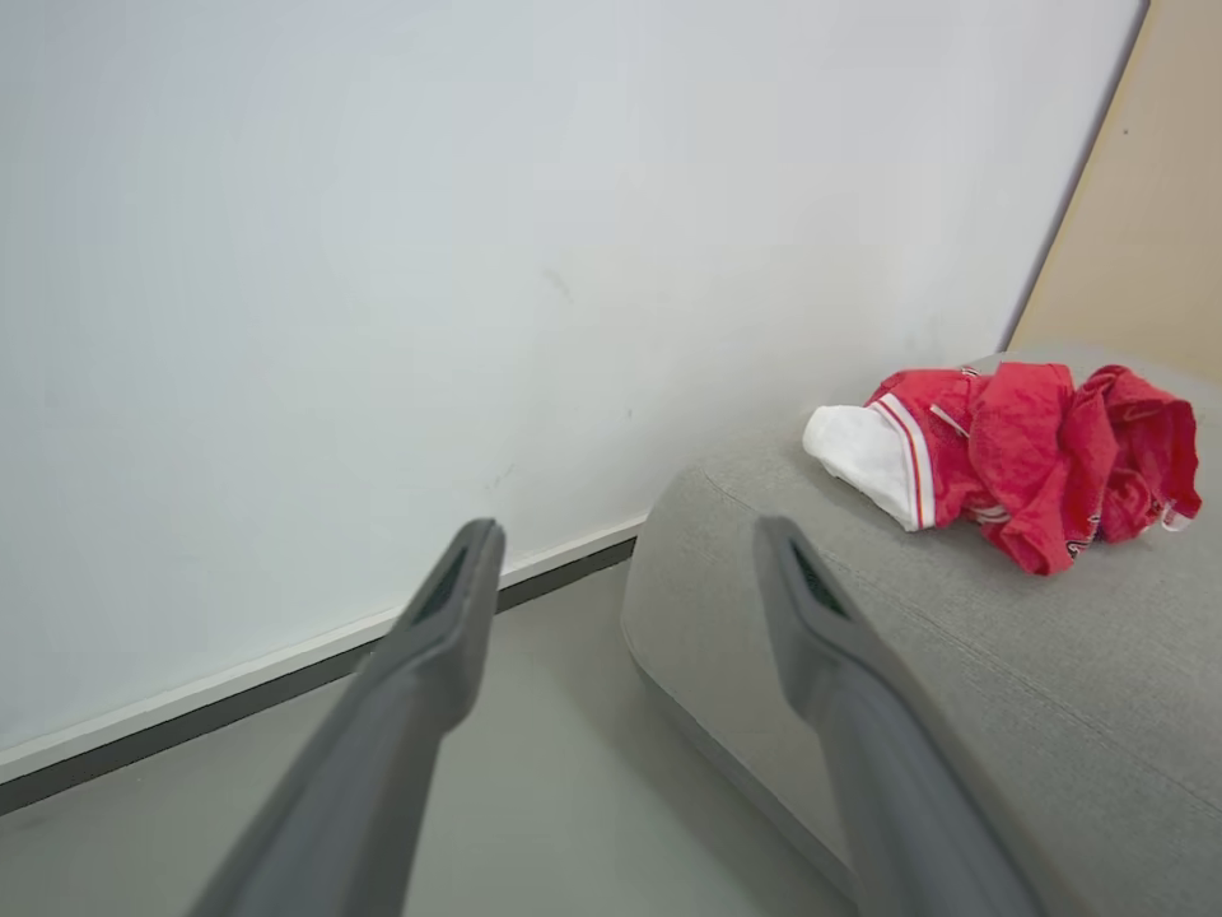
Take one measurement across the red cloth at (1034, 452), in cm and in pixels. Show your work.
Actual size ≈ 14.8 cm
Endpoints: (1028, 364), (1044, 573)
Size in the image = √((1044 − 1028)² + (573 − 364)²) = 210 px
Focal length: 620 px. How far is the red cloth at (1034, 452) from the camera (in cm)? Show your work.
Depth = focal length × actual size ÷ size in the image = 620 × 14.8 ÷ 210 = 43.7 cm
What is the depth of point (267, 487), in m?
0.556
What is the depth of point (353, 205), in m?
0.491
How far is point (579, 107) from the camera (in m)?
0.569
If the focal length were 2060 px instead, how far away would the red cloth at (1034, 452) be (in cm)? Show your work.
Depth = focal length × actual size ÷ size in the image = 2060 × 14.8 ÷ 210 = 145.2 cm
